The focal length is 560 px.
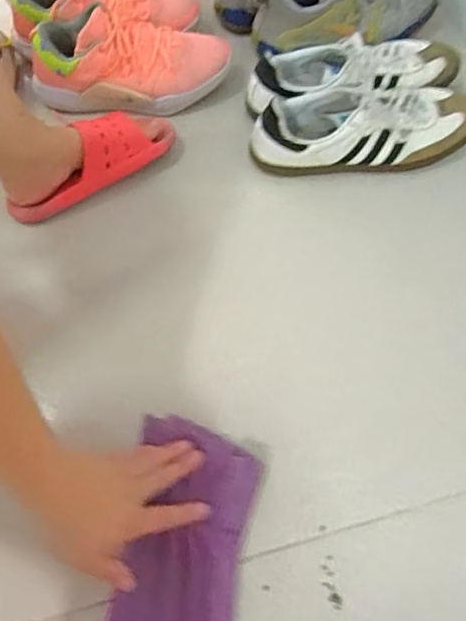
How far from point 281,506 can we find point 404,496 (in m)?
0.123

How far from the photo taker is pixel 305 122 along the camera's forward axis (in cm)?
76.9

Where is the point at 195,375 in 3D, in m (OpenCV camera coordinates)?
(-0.048, 0.068, 0.671)

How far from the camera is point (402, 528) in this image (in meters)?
0.609

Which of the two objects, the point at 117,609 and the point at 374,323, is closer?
the point at 117,609

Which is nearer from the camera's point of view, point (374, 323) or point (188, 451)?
point (188, 451)

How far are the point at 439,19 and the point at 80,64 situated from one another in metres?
0.600

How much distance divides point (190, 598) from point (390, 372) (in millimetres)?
311

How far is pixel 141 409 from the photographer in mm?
639

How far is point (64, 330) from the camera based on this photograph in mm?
675

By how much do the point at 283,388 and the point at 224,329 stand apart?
99mm

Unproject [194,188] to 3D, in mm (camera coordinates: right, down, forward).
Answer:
(-59, -182, 785)

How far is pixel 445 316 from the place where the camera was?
2.297ft

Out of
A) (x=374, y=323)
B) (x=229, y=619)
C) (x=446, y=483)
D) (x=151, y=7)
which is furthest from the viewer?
(x=151, y=7)

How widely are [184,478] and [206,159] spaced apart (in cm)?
43.6

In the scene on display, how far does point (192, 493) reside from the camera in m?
0.597

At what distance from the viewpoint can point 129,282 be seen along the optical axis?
0.726 metres

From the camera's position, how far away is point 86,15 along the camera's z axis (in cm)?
74.0

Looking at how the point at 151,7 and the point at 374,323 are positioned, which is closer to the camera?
the point at 374,323

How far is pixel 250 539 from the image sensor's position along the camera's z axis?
0.596 m

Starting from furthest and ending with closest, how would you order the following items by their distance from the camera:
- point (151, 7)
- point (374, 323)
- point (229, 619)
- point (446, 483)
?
point (151, 7), point (374, 323), point (446, 483), point (229, 619)

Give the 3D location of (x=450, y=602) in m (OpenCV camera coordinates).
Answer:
(0.191, 0.254, 0.588)

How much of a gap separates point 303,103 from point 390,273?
25.5cm
